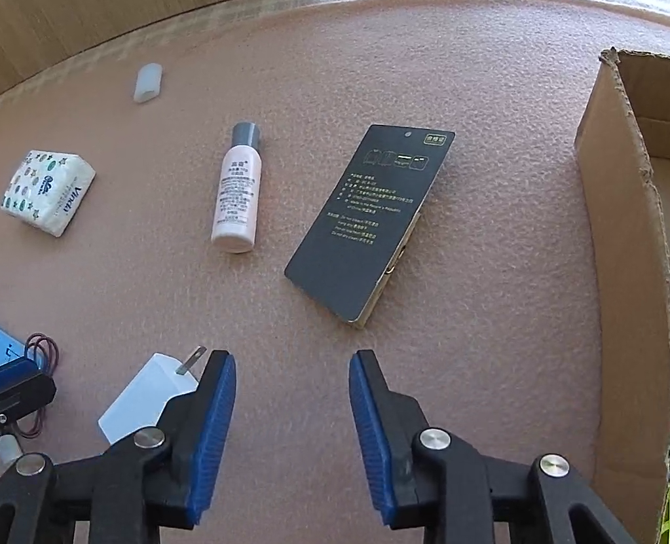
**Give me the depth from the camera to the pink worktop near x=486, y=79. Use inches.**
8 in

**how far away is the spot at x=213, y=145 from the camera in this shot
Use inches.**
9 in

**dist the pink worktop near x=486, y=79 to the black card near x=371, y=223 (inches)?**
5 in

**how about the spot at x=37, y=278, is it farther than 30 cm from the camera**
No

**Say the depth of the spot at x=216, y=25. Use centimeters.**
28 cm

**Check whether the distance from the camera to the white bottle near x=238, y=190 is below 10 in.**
Yes

